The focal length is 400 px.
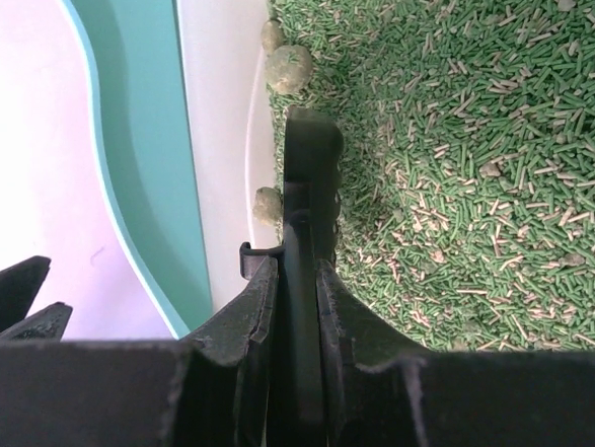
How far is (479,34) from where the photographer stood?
0.18 metres

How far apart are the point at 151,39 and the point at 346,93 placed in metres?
0.13

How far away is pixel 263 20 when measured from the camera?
0.28 m

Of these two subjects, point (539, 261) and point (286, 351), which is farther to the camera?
point (539, 261)

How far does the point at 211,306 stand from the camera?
0.32m

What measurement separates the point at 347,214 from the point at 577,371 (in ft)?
0.77

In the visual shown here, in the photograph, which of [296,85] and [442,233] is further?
[296,85]

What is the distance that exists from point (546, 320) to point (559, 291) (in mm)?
17

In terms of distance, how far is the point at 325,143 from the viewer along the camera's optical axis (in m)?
0.18

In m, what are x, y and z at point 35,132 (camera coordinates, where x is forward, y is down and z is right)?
(0.629, -0.145, -0.417)

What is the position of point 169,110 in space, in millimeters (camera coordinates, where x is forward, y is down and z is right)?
(269, -77, -87)

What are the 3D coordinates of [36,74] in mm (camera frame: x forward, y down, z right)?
(617, -234, -408)

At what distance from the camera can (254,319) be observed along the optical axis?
0.09m

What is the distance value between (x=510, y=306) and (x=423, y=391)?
18.3 cm

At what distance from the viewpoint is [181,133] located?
0.28 metres

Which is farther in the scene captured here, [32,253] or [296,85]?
[32,253]

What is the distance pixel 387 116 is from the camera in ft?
0.73

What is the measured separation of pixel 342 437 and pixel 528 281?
0.15 m

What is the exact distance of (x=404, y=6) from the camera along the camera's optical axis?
221 mm

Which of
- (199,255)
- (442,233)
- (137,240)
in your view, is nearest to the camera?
(442,233)

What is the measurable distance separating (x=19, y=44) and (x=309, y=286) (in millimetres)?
704

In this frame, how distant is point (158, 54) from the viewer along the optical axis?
0.25 metres

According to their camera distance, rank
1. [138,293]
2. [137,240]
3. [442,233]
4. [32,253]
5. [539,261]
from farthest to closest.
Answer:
[138,293]
[32,253]
[137,240]
[442,233]
[539,261]
